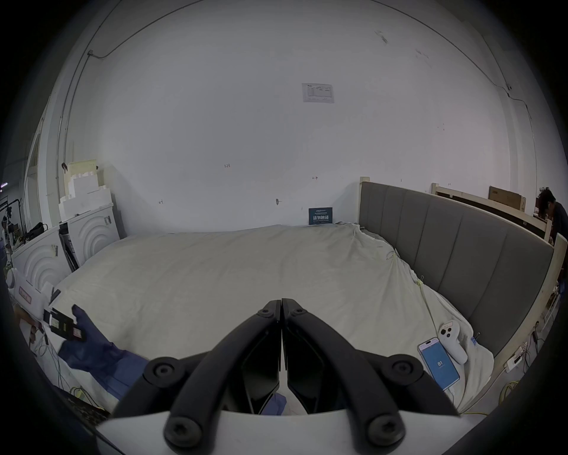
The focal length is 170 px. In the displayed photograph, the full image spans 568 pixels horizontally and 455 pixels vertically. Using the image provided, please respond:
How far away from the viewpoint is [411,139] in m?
1.016

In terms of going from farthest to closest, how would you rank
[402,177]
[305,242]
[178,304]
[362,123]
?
[402,177] > [362,123] > [305,242] > [178,304]

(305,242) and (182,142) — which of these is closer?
(305,242)

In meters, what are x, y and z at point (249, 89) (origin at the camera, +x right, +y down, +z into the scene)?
(-0.247, -0.985, 0.909)

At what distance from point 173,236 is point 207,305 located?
86.2 cm

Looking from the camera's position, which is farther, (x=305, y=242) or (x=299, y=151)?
(x=299, y=151)

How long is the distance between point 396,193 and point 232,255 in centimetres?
83.8

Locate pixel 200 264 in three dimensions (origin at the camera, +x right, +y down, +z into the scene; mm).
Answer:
(-388, 170, 701)

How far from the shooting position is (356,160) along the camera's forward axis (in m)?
1.094

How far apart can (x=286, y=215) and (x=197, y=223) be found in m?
0.713

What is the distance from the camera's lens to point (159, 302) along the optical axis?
17.72 inches

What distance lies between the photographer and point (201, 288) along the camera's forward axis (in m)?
0.541

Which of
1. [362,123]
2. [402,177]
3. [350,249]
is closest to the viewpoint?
[350,249]

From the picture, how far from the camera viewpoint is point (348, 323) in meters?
0.381

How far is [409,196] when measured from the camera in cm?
56.5

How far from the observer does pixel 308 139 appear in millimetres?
1047

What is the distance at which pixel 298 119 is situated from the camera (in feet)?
3.281

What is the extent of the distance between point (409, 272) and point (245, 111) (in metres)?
1.305

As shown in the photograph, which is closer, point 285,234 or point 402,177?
point 285,234

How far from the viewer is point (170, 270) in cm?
64.1

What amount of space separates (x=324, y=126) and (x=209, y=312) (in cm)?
123.5

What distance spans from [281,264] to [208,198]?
825mm

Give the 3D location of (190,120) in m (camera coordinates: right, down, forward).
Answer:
(-0.698, -0.802, 0.963)
